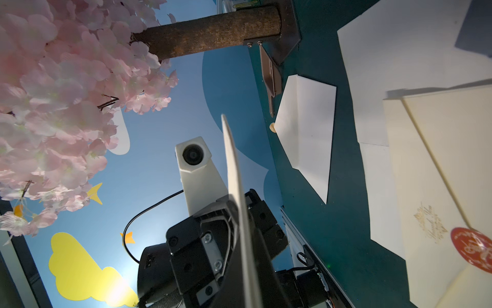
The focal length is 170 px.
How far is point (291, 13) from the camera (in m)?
0.292
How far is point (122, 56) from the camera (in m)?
0.241
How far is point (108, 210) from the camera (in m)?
0.669
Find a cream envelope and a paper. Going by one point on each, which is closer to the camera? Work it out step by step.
Cream envelope: pixel (439, 124), depth ≈ 13.4 cm
Paper: pixel (380, 182), depth ≈ 20.4 cm
Compare the depths: 13.4 < 20.4
Closer: cream envelope
